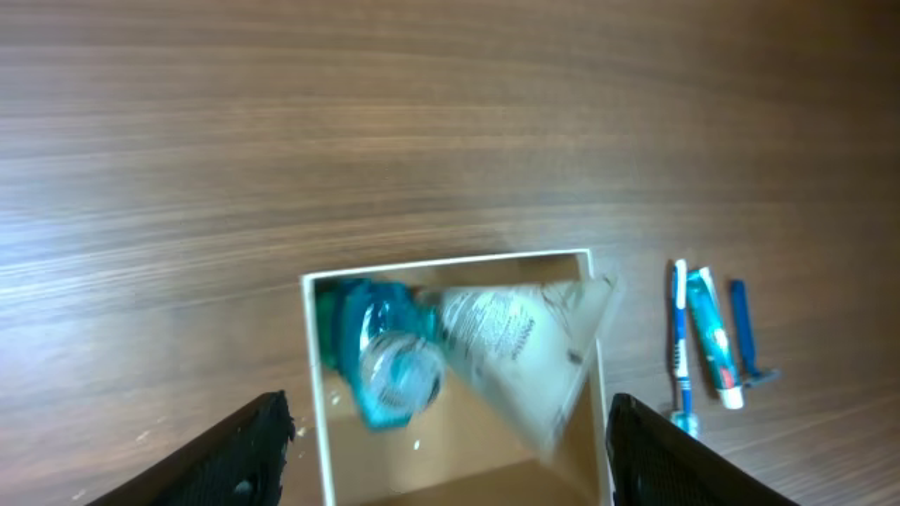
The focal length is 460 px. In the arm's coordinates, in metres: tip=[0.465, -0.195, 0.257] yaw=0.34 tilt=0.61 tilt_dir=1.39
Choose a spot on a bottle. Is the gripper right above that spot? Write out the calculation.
Bottle: at (383, 368)
Spot straight below the gripper: (365, 344)
Offset right in the image ≈ 0.006 m
Offset up in the image ≈ -0.008 m
Image right, in the arm's axes = (cos(yaw), sin(yaw)) = (cos(0.34), sin(0.34)) = (0.943, 0.333)
Image up, in the arm's axes = (-sin(yaw), cos(yaw)) = (-0.333, 0.943)
Move = offset right × image right + offset up × image up = 0.006 × (0.943, 0.333) + (-0.008) × (-0.333, 0.943) = (0.008, -0.006) m
Goal = tip + move = (0.465, -0.195) + (0.008, -0.006) = (0.473, -0.201) m
Distance to move = √(0.008² + (-0.006)²) = 0.010 m
Lined up (within 0.02 m)? 0.010 < 0.02, so yes
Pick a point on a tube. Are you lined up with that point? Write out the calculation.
Tube: at (513, 345)
Spot straight below the gripper: (365, 344)
Offset right in the image ≈ 0.068 m
Offset up in the image ≈ -0.001 m
Image right, in the arm's axes = (cos(yaw), sin(yaw)) = (cos(0.34), sin(0.34)) = (0.943, 0.333)
Image up, in the arm's axes = (-sin(yaw), cos(yaw)) = (-0.333, 0.943)
Move = offset right × image right + offset up × image up = 0.068 × (0.943, 0.333) + (-0.001) × (-0.333, 0.943) = (0.064, 0.022) m
Goal = tip + move = (0.465, -0.195) + (0.064, 0.022) = (0.529, -0.173) m
Distance to move = √(0.064² + 0.022²) = 0.068 m
Lined up (within 0.02 m)? 0.068 ≥ 0.02, so no
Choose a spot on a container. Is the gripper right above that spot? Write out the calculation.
Container: at (450, 263)
Spot straight below the gripper: (365, 344)
Offset right in the image ≈ 0.088 m
Offset up in the image ≈ 0.043 m
Image right, in the arm's axes = (cos(yaw), sin(yaw)) = (cos(0.34), sin(0.34)) = (0.943, 0.333)
Image up, in the arm's axes = (-sin(yaw), cos(yaw)) = (-0.333, 0.943)
Move = offset right × image right + offset up × image up = 0.088 × (0.943, 0.333) + 0.043 × (-0.333, 0.943) = (0.069, 0.070) m
Goal = tip + move = (0.465, -0.195) + (0.069, 0.070) = (0.534, -0.125) m
Distance to move = √(0.069² + 0.070²) = 0.098 m
Lined up (within 0.02 m)? 0.098 ≥ 0.02, so no
